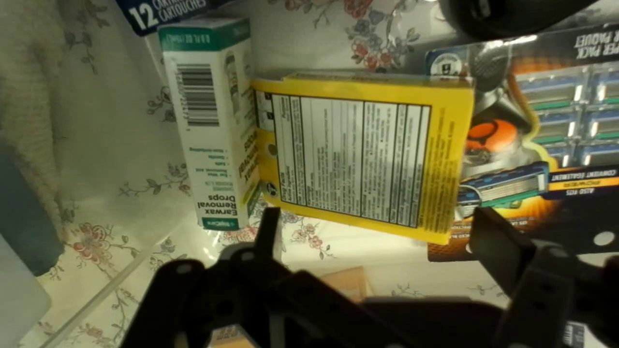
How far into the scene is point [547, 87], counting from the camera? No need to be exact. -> Point [547, 87] sits about 0.17 m away.
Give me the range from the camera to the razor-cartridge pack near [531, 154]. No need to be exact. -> Roughly 0.18 m.
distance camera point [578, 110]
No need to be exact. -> Somewhere near 0.17 m.
